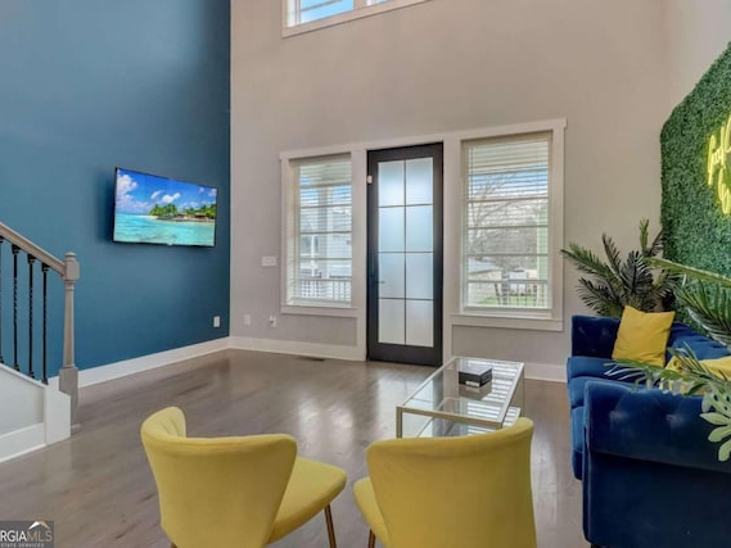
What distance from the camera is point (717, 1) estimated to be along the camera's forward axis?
252cm

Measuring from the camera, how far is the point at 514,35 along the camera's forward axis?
4.23m

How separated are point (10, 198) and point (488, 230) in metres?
4.27

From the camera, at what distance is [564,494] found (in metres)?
2.10

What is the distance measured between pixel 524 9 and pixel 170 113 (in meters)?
3.95

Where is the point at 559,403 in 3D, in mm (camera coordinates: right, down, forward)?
(1603, 1071, 3406)

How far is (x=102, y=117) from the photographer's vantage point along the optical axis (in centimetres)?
414

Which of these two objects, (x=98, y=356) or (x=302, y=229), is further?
(x=302, y=229)

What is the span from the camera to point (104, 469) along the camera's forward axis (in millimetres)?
2429

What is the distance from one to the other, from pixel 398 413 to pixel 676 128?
3.16 m

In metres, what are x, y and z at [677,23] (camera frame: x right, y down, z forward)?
(2.54, -2.03, 3.31)

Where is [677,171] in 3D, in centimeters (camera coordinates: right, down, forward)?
(248, -82, 324)

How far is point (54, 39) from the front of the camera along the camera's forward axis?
149 inches

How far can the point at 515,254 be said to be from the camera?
14.2 ft

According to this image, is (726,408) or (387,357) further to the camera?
(387,357)

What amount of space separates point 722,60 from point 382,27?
3.49 meters

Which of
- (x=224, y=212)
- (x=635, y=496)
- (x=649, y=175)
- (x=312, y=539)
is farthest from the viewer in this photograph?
(x=224, y=212)

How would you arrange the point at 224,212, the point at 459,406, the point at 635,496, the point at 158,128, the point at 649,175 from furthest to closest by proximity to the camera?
the point at 224,212 → the point at 158,128 → the point at 649,175 → the point at 459,406 → the point at 635,496

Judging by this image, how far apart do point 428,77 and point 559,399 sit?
11.7 feet

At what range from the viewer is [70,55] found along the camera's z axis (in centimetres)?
389

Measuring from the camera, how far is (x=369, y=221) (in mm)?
5034

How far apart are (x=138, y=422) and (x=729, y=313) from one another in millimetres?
3468

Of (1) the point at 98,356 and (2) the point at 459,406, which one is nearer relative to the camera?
(2) the point at 459,406
